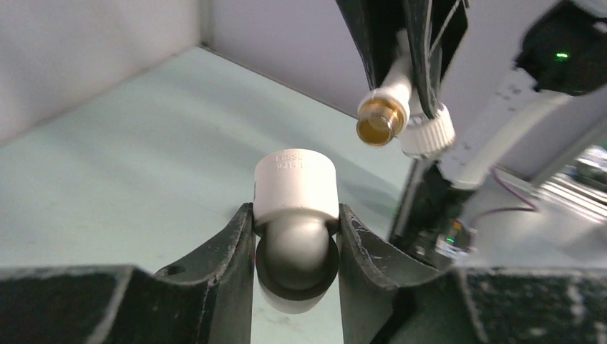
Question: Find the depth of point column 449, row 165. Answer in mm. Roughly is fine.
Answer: 510 mm

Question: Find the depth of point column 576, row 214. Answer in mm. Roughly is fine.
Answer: 756 mm

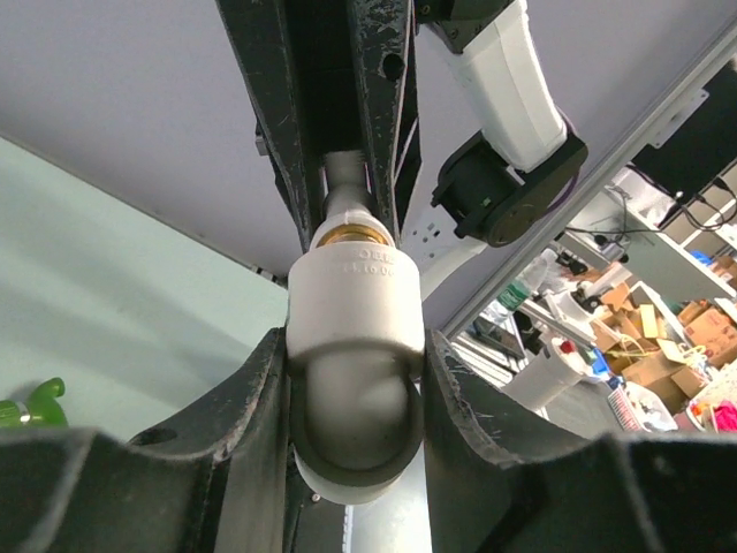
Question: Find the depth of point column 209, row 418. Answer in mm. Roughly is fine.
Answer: 81 mm

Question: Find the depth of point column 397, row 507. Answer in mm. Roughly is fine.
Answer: 642 mm

